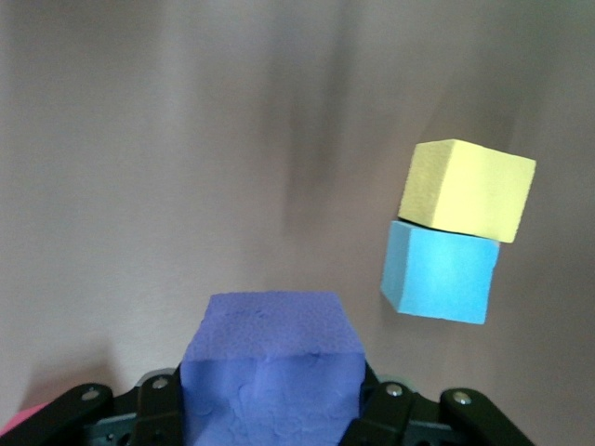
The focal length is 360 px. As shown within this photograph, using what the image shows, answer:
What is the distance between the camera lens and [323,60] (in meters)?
0.265

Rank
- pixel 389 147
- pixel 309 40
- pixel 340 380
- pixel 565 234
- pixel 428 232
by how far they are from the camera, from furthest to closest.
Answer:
pixel 565 234 → pixel 389 147 → pixel 309 40 → pixel 428 232 → pixel 340 380

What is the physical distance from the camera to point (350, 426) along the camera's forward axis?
89 mm

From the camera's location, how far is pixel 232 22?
0.831 feet

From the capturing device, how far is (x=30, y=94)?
24.7cm

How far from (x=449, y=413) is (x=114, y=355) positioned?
0.901 ft

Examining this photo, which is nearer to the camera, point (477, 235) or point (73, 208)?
point (477, 235)

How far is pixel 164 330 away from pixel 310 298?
191 millimetres

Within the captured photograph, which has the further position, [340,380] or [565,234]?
[565,234]

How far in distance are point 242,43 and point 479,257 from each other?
8.76 inches

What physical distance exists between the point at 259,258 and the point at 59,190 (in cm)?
15.6

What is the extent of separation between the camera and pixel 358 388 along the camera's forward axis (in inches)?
4.51

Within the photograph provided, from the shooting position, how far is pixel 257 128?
10.59 inches

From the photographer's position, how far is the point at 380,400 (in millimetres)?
106

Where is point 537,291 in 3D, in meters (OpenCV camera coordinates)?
(0.214, 0.058, 0.322)

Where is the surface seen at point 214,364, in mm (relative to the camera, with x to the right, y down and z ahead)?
(-26, 41, 107)

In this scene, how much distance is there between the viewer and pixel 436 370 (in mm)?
325

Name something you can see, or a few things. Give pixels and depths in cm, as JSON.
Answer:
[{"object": "yellow block", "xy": [466, 190], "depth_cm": 23.7}, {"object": "purple block", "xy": [271, 372], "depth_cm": 10.8}, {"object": "light blue block", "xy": [438, 272], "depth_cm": 24.2}]
